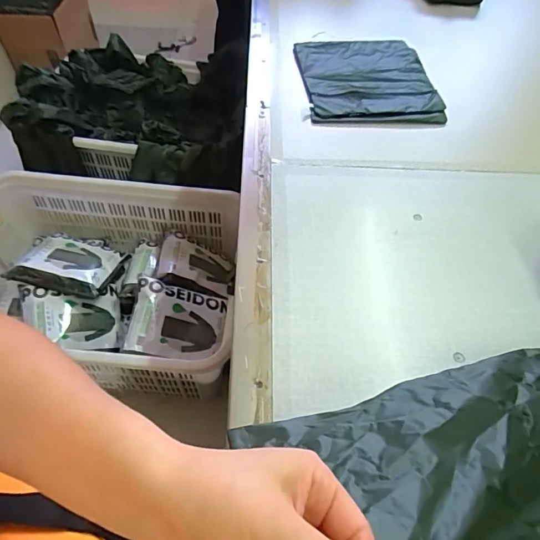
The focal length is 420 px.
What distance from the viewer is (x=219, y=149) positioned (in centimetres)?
130.8

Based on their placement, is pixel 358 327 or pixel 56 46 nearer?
pixel 358 327

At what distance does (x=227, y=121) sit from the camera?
58.48 inches

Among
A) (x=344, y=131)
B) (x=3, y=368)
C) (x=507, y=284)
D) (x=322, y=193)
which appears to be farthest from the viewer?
(x=344, y=131)

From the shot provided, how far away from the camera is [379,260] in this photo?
61.8 cm

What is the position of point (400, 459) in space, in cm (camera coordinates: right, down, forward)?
(9.7, 14.1, 31.2)

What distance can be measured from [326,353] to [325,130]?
468 mm

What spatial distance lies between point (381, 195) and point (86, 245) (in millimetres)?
973

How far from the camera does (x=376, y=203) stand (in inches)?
26.83

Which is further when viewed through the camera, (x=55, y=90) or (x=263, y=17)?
(x=55, y=90)

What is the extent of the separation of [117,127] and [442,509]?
4.725ft

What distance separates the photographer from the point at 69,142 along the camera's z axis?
1337mm

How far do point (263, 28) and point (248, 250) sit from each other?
28.03 inches

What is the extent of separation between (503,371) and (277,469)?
308 mm

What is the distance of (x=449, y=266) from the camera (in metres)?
0.627

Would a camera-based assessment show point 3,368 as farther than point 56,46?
No

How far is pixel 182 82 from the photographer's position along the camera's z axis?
65.44 inches

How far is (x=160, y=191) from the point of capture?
1248mm

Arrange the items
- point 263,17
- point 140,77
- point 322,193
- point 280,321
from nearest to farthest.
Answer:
point 280,321 < point 322,193 < point 263,17 < point 140,77

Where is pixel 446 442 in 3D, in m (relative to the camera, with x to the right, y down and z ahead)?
(0.139, 0.136, 0.330)

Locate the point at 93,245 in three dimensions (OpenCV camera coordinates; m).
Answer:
(-0.558, -0.076, 1.327)

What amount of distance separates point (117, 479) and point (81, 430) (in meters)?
0.034

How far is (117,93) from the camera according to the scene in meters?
1.571
